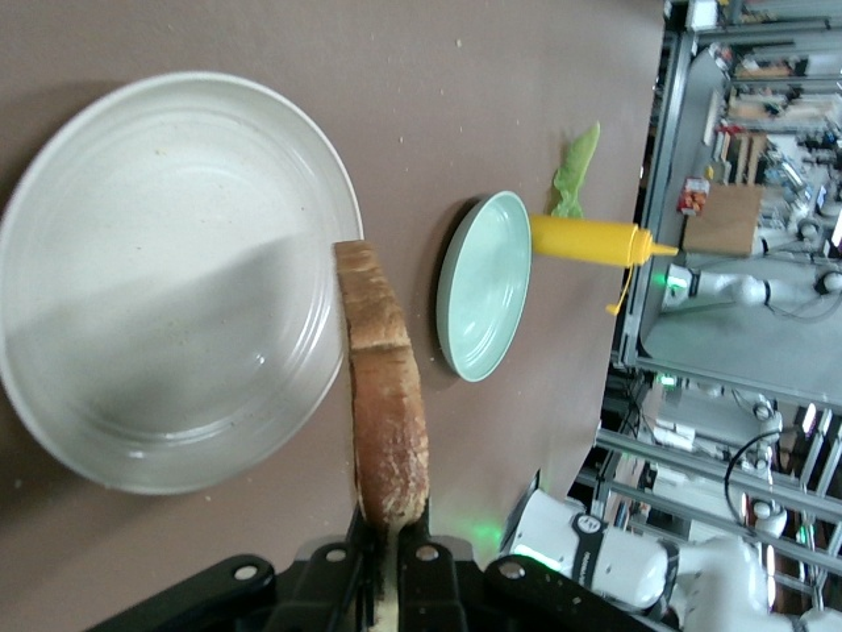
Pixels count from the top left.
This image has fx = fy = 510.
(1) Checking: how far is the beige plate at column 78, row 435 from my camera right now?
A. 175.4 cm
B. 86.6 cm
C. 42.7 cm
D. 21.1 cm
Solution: D. 21.1 cm
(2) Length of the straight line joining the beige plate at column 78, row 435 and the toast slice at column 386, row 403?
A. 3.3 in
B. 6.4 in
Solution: B. 6.4 in
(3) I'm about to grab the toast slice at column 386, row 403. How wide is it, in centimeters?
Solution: 1.7 cm
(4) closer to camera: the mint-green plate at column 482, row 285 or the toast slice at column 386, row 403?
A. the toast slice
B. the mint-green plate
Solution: A. the toast slice
